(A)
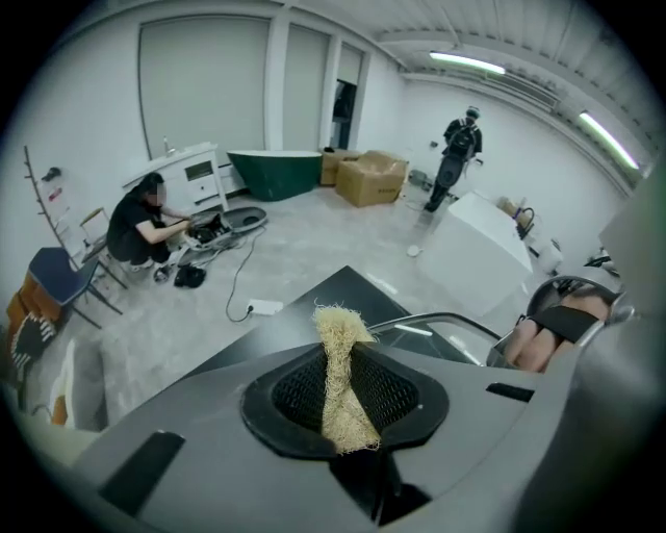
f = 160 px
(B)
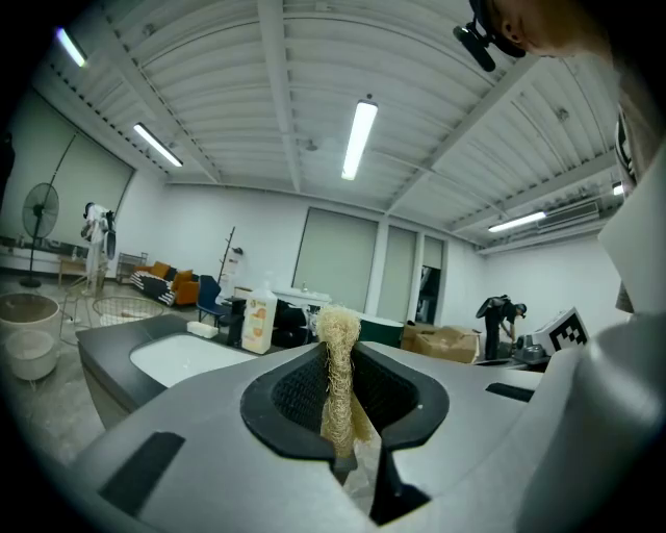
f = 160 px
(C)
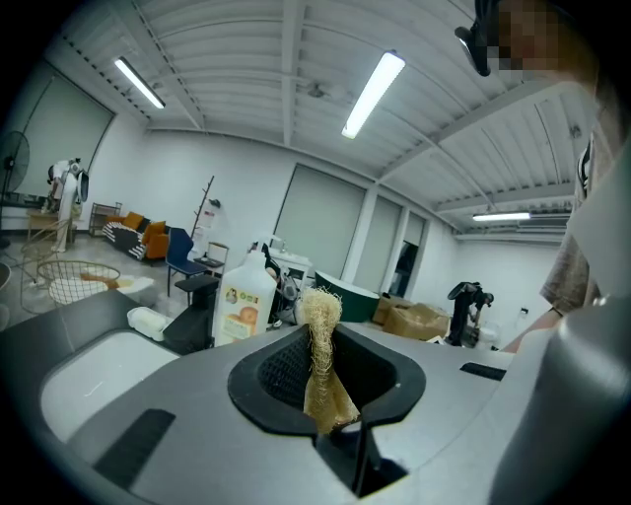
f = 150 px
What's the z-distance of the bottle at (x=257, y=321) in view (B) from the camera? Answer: Close to 0.51 m.
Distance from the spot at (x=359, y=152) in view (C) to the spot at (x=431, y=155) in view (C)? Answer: The distance is about 1.23 m.
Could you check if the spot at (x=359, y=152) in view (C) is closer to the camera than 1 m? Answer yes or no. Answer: No
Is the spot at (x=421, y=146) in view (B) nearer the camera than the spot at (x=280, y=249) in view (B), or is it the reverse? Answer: The spot at (x=421, y=146) in view (B), I think.
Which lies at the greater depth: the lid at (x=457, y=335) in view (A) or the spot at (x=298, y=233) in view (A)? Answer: The spot at (x=298, y=233) in view (A) is deeper.
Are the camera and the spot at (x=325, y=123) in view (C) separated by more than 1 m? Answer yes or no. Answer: Yes
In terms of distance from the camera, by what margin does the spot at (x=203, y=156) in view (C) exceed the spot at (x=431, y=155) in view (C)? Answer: Just about 0.45 m.
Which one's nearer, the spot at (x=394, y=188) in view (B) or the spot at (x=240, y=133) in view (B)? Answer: It's the spot at (x=240, y=133) in view (B).
